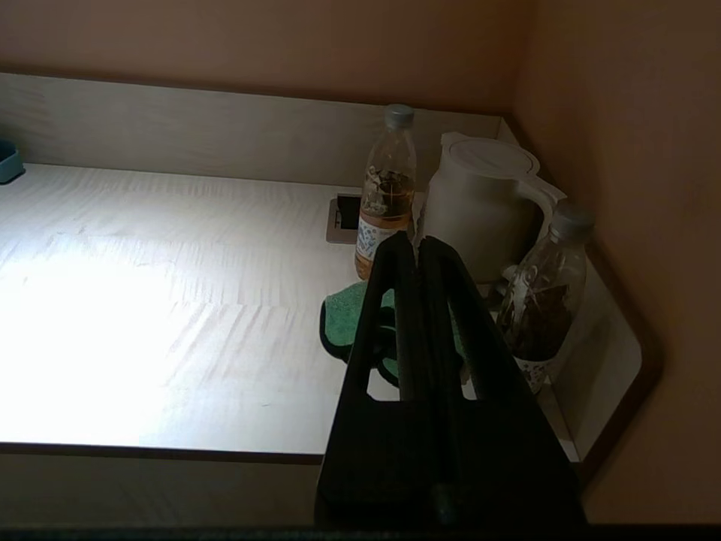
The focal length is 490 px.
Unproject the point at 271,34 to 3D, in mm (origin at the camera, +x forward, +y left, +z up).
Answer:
(735, 134, 357)

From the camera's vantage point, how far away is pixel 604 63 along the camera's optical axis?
494 mm

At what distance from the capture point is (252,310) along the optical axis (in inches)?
23.79

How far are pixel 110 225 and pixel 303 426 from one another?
0.455 m

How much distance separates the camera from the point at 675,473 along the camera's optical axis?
14.54 inches

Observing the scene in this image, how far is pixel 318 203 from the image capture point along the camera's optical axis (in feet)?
2.683

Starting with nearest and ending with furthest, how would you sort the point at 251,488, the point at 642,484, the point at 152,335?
the point at 642,484 → the point at 251,488 → the point at 152,335

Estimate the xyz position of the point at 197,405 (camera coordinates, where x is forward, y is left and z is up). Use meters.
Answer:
(0.489, 0.162, -0.135)

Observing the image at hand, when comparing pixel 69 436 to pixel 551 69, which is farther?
pixel 551 69

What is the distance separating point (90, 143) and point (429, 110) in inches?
22.46

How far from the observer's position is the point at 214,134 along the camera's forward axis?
0.814m

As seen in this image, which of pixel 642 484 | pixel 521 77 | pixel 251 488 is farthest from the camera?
pixel 521 77

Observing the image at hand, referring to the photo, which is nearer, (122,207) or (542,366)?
(542,366)

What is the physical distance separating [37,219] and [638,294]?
2.582 ft

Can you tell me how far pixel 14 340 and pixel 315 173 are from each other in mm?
499

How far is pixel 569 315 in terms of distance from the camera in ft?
1.366

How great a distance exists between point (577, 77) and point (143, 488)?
645 millimetres

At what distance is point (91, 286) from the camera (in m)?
0.616

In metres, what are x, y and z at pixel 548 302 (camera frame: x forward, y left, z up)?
(0.408, -0.161, -0.027)

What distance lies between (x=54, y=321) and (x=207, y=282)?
0.174m

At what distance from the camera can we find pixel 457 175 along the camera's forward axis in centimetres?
55.0

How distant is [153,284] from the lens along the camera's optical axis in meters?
0.629

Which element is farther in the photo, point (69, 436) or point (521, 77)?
point (521, 77)
